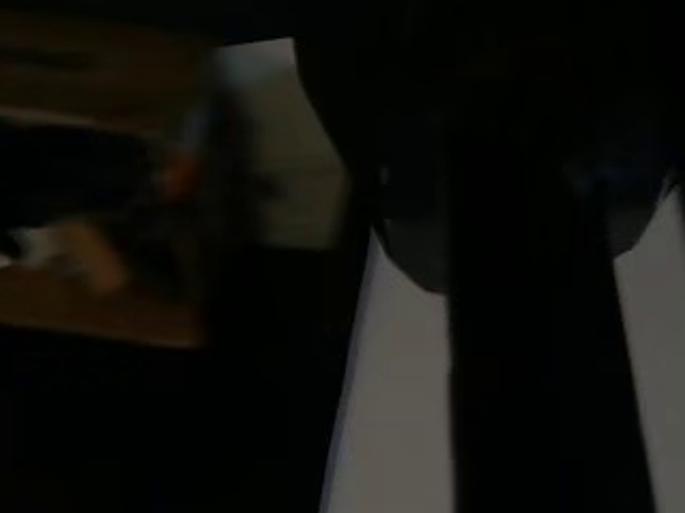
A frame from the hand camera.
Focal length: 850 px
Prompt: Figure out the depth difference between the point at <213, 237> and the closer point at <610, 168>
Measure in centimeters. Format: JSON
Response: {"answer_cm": 77.1}

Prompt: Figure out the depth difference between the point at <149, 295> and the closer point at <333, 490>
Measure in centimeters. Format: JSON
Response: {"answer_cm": 42.8}

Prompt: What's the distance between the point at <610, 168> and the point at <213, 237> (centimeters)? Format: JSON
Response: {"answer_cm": 78.4}

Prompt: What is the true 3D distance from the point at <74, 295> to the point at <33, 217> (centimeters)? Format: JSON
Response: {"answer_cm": 10.1}

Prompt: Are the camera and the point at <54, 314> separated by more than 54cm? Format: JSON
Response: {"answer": true}

